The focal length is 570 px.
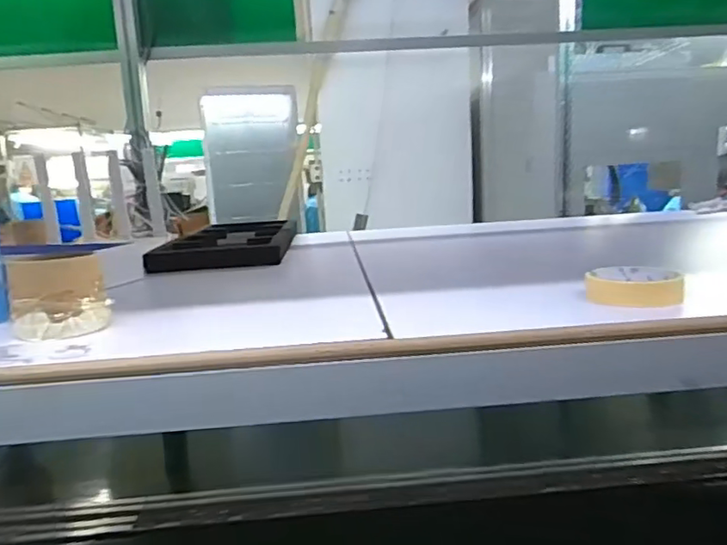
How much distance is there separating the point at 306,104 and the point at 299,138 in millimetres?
176

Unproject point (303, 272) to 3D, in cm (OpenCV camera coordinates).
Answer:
(-10.1, -0.1, 95.7)

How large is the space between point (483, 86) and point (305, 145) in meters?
0.901

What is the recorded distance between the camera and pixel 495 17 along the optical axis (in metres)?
2.441

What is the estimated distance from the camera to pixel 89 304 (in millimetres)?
557

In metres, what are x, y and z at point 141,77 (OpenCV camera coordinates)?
(-0.499, -0.438, 1.279)

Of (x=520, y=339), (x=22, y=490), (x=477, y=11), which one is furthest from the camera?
(x=477, y=11)

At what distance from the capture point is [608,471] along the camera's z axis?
1161 millimetres

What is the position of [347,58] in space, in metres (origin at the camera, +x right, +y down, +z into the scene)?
(-0.075, -0.980, 2.599)

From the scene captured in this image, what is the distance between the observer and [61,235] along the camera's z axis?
109.9cm

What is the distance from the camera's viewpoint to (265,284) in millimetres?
915

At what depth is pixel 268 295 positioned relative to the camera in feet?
2.948

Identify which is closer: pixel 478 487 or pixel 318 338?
pixel 318 338

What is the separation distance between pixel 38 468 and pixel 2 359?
153.7 cm

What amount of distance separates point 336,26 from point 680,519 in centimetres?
230.6

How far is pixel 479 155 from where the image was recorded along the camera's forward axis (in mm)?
2694

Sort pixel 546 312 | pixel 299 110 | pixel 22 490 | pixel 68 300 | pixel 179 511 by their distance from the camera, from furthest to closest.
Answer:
pixel 299 110 → pixel 22 490 → pixel 546 312 → pixel 179 511 → pixel 68 300

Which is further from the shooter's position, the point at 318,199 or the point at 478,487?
the point at 318,199

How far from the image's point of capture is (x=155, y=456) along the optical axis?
149.0cm

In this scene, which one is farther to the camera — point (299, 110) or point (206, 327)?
point (299, 110)

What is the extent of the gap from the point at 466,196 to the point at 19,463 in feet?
6.978

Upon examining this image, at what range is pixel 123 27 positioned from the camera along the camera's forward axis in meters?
1.261

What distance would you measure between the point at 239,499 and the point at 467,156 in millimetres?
2118
